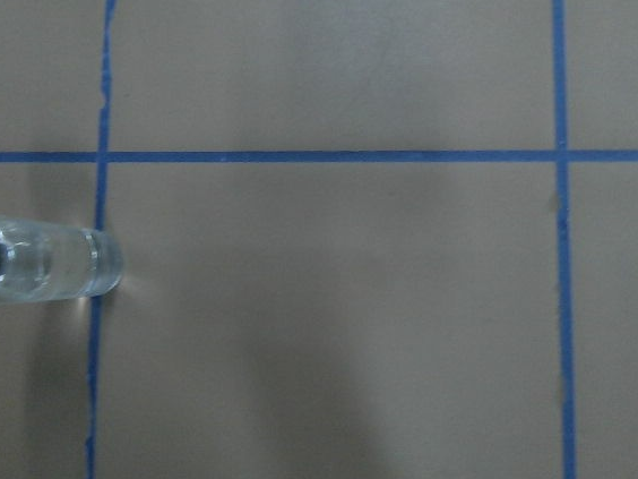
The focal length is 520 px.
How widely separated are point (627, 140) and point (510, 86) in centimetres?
10.6

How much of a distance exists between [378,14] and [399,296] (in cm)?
24.9

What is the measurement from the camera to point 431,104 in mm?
452

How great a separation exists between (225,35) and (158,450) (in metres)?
0.37

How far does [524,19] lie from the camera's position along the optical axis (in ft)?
1.47

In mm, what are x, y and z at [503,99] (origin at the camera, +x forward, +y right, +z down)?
(446, 158, -120)

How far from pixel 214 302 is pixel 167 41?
243 millimetres

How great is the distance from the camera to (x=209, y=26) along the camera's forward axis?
0.47 m

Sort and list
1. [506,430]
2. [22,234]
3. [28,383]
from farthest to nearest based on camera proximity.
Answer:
1. [28,383]
2. [506,430]
3. [22,234]

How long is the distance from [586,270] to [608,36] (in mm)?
199

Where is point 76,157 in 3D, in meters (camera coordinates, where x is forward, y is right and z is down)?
(0.478, -0.223, -0.075)

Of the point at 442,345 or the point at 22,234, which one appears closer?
the point at 22,234

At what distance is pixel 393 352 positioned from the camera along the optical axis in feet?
1.46

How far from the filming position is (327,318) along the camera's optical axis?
0.45 metres

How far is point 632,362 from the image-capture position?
42.8cm

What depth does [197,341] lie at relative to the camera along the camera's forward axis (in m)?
0.46

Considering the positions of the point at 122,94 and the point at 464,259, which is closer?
the point at 464,259

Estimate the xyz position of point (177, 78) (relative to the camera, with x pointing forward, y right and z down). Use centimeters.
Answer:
(47.3, -13.0, -14.7)

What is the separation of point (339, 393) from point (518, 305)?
0.547 feet

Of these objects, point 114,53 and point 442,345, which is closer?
point 442,345

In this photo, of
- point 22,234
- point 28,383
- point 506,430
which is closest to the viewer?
point 22,234

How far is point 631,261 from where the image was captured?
1.416ft

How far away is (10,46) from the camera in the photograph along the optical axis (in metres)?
0.49
